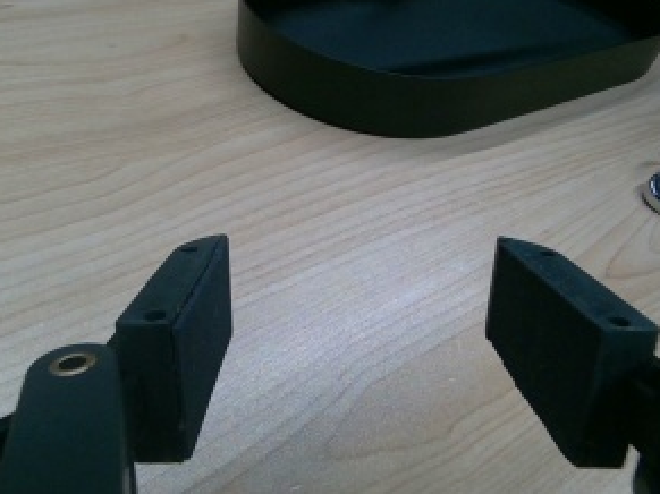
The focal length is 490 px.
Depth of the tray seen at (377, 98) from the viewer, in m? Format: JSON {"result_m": 0.212}
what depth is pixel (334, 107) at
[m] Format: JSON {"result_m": 0.219}
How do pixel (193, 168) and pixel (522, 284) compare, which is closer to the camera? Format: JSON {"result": "pixel (522, 284)"}
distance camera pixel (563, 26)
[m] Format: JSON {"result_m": 0.349}
